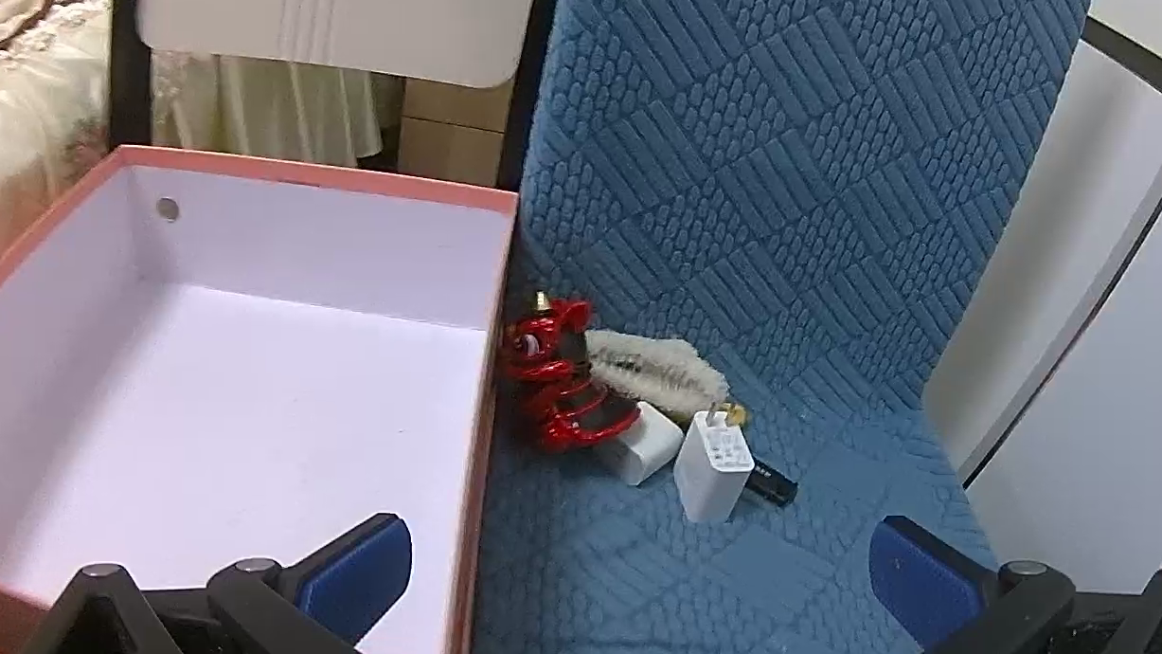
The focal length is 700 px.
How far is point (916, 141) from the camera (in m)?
0.423
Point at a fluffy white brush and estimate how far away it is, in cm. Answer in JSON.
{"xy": [668, 374], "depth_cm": 44.3}
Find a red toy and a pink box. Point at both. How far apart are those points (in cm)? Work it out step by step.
Red toy: at (573, 413), depth ≈ 39.9 cm
Pink box: at (257, 371), depth ≈ 41.4 cm
Difference in the image plane ≈ 21.6 cm
Depth difference = 41.4 - 39.9 = 1.5 cm
Total distance = √(difference in the image plane² + depth difference²) = √(21.6² + 1.5²) = 21.7 cm
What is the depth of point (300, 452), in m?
0.377
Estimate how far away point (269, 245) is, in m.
0.445
